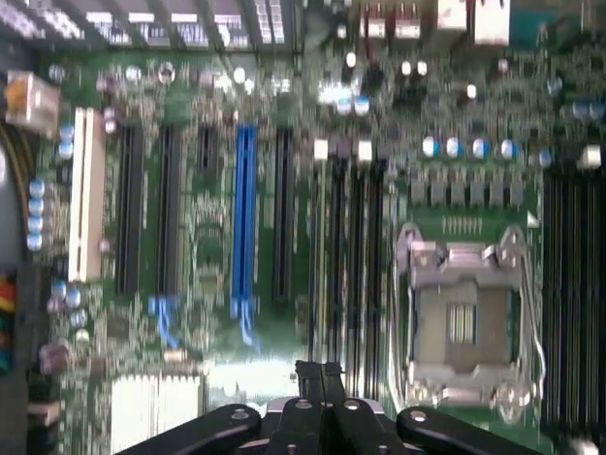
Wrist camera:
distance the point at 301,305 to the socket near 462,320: 8.5 cm
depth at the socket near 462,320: 20.0 cm
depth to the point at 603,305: 20.2 cm
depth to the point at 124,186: 20.0 cm
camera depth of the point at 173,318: 20.1 cm
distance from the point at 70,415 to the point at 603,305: 29.1 cm
